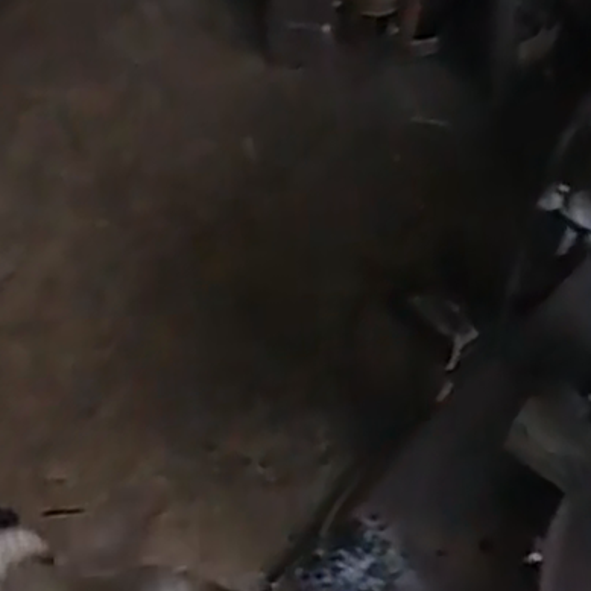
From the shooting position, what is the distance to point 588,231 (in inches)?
14.65

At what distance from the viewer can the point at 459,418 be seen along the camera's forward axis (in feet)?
1.620

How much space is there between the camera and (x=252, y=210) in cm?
165.6

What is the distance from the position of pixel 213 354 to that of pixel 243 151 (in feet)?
1.240

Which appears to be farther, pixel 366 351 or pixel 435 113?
pixel 435 113

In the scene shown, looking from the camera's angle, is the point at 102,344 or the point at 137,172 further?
the point at 137,172

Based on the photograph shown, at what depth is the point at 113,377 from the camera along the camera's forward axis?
4.927 ft

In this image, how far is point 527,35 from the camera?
1737mm

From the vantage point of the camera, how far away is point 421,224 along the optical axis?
160.3 centimetres

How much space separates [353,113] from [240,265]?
0.342m

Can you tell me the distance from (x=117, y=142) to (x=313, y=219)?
0.349m

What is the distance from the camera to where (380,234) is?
1.605 meters

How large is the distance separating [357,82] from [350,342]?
0.512 meters

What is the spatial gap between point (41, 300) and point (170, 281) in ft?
0.623

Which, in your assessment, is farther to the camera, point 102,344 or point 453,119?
point 453,119

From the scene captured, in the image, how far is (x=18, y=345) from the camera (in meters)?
1.531

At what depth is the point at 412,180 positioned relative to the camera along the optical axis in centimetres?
165.3

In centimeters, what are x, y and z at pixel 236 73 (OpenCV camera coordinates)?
(-9.8, -37.5, 176.6)

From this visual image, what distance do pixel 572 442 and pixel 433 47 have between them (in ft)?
4.670

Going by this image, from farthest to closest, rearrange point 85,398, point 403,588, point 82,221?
point 82,221
point 85,398
point 403,588

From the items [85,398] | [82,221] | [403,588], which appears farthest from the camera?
[82,221]

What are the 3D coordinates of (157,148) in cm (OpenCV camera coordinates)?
(-22.2, -24.0, 171.7)

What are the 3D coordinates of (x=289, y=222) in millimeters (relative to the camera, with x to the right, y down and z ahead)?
(-8, -116, 1641)
